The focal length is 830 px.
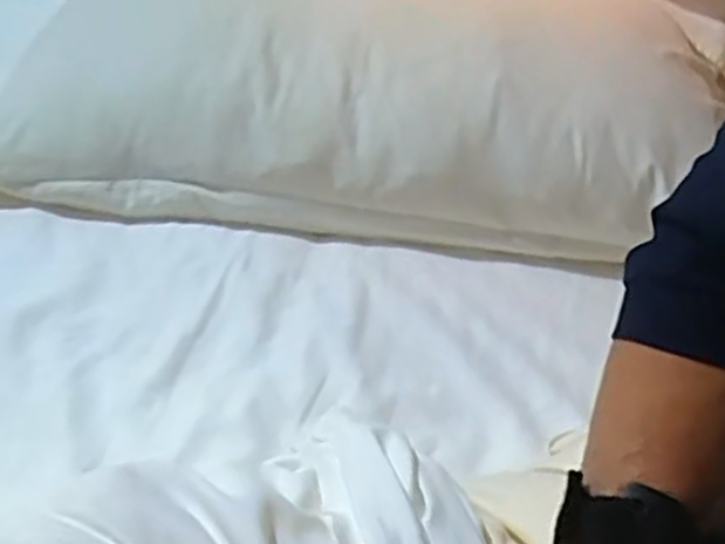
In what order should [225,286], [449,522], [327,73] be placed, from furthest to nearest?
[327,73]
[225,286]
[449,522]

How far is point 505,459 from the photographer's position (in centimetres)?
60.5

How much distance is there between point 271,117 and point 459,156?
0.597 ft

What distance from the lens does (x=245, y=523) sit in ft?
1.184

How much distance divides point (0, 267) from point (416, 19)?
458 millimetres

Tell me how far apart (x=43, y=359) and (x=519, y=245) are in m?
0.415

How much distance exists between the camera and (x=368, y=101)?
2.444ft

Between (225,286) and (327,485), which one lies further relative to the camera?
(225,286)

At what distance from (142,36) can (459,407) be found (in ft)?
1.724

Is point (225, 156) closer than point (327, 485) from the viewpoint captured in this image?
No

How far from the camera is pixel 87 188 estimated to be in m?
0.751

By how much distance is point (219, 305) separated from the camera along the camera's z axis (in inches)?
27.28

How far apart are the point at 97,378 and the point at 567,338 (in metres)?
0.373

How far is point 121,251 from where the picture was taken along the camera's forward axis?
73.6 cm

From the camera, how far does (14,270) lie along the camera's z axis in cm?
68.7

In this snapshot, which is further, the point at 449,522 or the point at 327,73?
the point at 327,73

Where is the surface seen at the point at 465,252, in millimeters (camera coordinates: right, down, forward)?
(95, -18, 764)

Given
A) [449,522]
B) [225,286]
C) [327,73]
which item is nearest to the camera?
[449,522]

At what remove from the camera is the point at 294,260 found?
0.742 metres

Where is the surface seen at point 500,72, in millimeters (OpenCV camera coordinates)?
(126, -182, 747)

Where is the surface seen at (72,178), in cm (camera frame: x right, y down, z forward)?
(-26.1, -8.4, 74.4)

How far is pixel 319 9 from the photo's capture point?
33.81 inches

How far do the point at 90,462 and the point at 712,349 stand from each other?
16.47 inches
